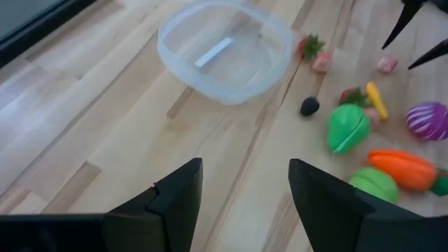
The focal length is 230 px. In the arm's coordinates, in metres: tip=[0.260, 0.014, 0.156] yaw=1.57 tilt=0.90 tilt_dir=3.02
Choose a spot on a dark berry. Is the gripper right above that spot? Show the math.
Dark berry: at (309, 105)
Where the gripper would land: (214, 220)
Offset right in the image ≈ 0.123 m
Offset up in the image ≈ 0.144 m
Image right, in the arm's axes = (cos(yaw), sin(yaw)) = (cos(1.57), sin(1.57)) = (0.001, 1.000)
Image up, in the arm's axes = (-sin(yaw), cos(yaw)) = (-1.000, 0.001)
Move = offset right × image right + offset up × image up = 0.123 × (0.001, 1.000) + 0.144 × (-1.000, 0.001) = (-0.144, 0.123) m
Target = tip + move = (0.260, 0.014) + (-0.144, 0.123) = (0.116, 0.137) m
Distance to move = √((-0.144)² + 0.123²) = 0.189 m
Lined up (within 0.02 m)? 0.189 ≥ 0.02, so no
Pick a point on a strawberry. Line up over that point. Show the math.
Strawberry: at (308, 47)
Where the gripper would land: (214, 220)
Offset right in the image ≈ 0.141 m
Offset up in the image ≈ 0.257 m
Image right, in the arm's axes = (cos(yaw), sin(yaw)) = (cos(1.57), sin(1.57)) = (0.001, 1.000)
Image up, in the arm's axes = (-sin(yaw), cos(yaw)) = (-1.000, 0.001)
Move = offset right × image right + offset up × image up = 0.141 × (0.001, 1.000) + 0.257 × (-1.000, 0.001) = (-0.257, 0.141) m
Target = tip + move = (0.260, 0.014) + (-0.257, 0.141) = (0.003, 0.155) m
Distance to move = √((-0.257)² + 0.141²) = 0.293 m
Lined up before the move (within 0.02 m)? 0.293 ≥ 0.02, so no
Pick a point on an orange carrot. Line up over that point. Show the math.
Orange carrot: at (402, 168)
Where the gripper would land: (214, 220)
Offset right in the image ≈ 0.217 m
Offset up in the image ≈ 0.055 m
Image right, in the arm's axes = (cos(yaw), sin(yaw)) = (cos(1.57), sin(1.57)) = (0.001, 1.000)
Image up, in the arm's axes = (-sin(yaw), cos(yaw)) = (-1.000, 0.001)
Move = offset right × image right + offset up × image up = 0.217 × (0.001, 1.000) + 0.055 × (-1.000, 0.001) = (-0.055, 0.217) m
Target = tip + move = (0.260, 0.014) + (-0.055, 0.217) = (0.205, 0.231) m
Distance to move = √((-0.055)² + 0.217²) = 0.224 m
Lined up before the move (within 0.02 m)? 0.224 ≥ 0.02, so no
